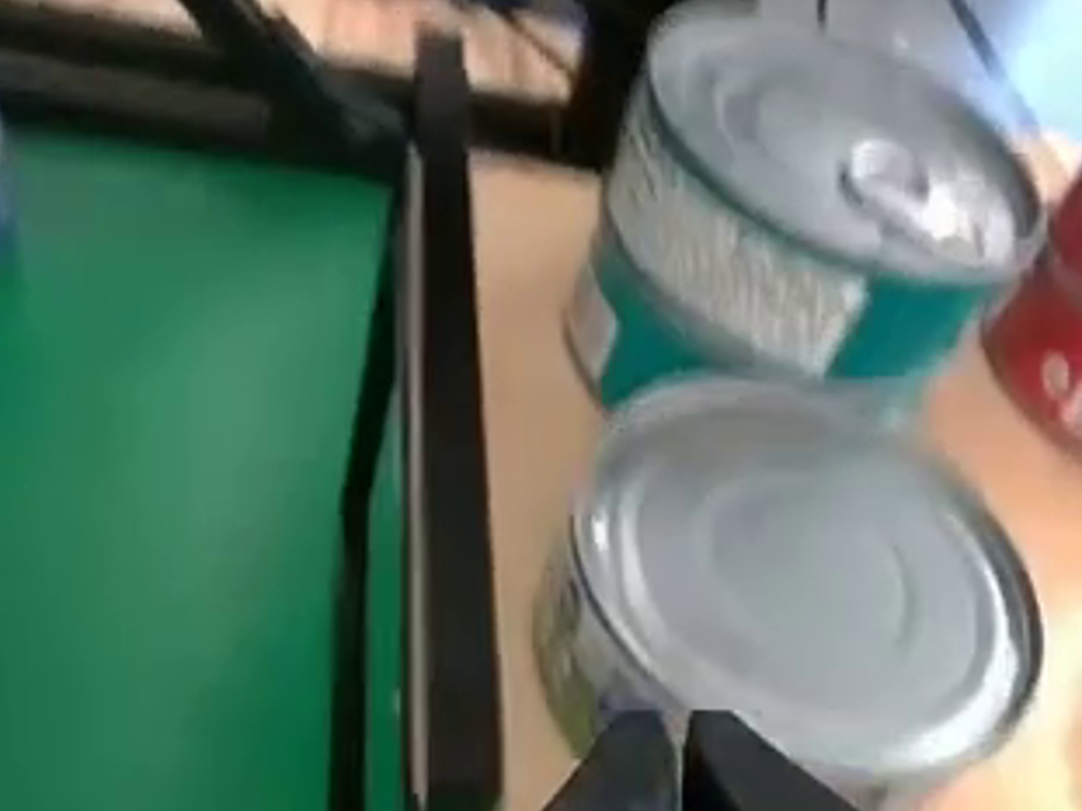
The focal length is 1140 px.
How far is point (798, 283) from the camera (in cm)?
21.3
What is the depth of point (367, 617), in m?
0.380
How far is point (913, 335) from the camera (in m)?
0.221
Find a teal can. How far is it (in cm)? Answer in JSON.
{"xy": [822, 207], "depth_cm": 21.4}
